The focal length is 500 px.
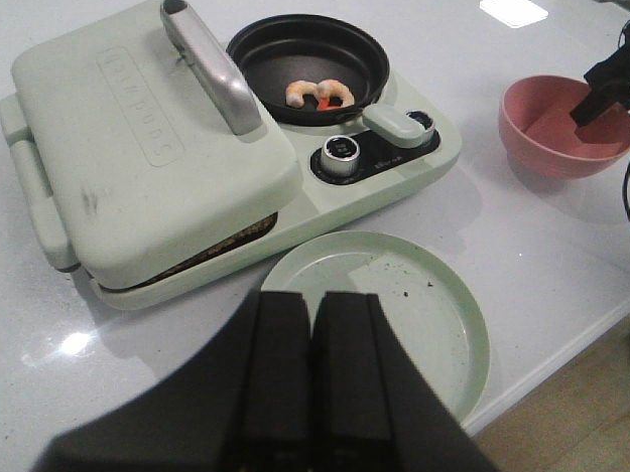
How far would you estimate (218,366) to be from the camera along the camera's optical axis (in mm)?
85

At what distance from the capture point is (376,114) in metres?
0.427

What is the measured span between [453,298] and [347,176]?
137 millimetres

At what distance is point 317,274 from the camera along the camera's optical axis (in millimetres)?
429

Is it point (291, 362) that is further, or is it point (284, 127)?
point (284, 127)

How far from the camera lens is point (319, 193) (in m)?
0.414

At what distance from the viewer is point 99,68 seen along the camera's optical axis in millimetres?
398

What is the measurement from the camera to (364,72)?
1.723ft

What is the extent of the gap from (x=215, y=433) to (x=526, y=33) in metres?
0.773

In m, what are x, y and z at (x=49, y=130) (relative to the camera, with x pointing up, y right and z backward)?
(0.079, -0.198, -0.371)

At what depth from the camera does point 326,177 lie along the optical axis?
0.422m

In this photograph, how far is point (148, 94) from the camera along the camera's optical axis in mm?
380

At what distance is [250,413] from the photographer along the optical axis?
7.8 centimetres

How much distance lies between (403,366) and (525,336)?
370 millimetres

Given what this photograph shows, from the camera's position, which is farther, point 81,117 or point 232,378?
point 81,117

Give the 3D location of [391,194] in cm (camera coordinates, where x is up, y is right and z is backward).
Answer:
(3.7, 6.8, -43.9)

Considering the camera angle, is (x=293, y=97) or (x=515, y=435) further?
(x=515, y=435)

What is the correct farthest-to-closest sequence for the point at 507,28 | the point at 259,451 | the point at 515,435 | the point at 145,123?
the point at 515,435 → the point at 507,28 → the point at 145,123 → the point at 259,451

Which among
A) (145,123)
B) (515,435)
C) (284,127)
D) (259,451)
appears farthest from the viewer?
(515,435)

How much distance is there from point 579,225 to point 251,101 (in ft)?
1.151

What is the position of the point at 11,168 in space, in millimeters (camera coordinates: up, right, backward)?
(65, -291, -479)

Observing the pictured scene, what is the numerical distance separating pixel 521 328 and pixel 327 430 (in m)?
0.392

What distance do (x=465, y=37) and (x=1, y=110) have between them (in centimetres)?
56.7
